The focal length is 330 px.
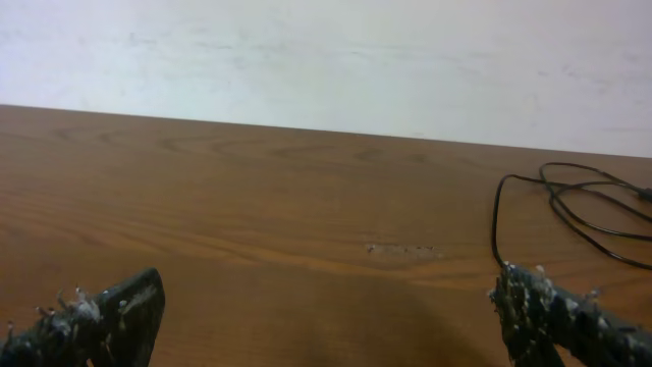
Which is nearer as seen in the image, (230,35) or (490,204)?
(490,204)

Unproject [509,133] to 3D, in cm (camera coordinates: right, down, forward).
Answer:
(33.3, -8.7, 58.6)

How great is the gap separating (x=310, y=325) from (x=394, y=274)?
10.0 cm

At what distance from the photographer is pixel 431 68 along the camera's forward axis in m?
0.546

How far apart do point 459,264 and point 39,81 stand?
0.816 meters

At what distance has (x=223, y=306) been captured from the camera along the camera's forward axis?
0.948 feet

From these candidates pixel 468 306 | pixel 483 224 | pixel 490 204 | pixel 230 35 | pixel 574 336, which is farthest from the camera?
pixel 230 35

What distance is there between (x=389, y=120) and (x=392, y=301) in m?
0.378

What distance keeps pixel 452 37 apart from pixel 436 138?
0.172 m

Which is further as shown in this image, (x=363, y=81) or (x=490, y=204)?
(x=363, y=81)

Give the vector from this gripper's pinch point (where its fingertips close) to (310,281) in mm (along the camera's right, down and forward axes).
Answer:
(-12, 60, 220)

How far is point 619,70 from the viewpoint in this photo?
0.513 metres

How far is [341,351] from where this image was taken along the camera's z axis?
25.7 cm

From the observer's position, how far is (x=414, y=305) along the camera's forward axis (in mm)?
295

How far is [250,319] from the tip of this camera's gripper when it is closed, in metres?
0.210

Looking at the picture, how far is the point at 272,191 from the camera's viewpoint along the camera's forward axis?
17.54 inches

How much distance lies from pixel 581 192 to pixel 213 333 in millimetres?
510

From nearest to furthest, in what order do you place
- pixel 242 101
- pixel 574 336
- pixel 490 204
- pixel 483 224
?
pixel 574 336
pixel 483 224
pixel 490 204
pixel 242 101

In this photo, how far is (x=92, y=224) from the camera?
0.375m

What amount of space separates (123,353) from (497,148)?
625 mm

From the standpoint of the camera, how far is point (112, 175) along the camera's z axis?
1.529ft

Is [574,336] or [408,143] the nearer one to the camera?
[574,336]

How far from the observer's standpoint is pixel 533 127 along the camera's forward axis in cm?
57.6

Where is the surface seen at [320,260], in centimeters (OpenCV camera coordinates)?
(-0.3, 8.0, 33.9)

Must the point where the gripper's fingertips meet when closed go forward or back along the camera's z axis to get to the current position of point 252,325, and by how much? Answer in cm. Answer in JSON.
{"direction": "forward", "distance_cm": 17.9}

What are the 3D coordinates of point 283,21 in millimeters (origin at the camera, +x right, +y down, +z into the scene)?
(-64, -260, 536)

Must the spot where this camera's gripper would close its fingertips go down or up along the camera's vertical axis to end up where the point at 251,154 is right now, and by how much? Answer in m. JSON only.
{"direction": "up", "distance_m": 0.079}
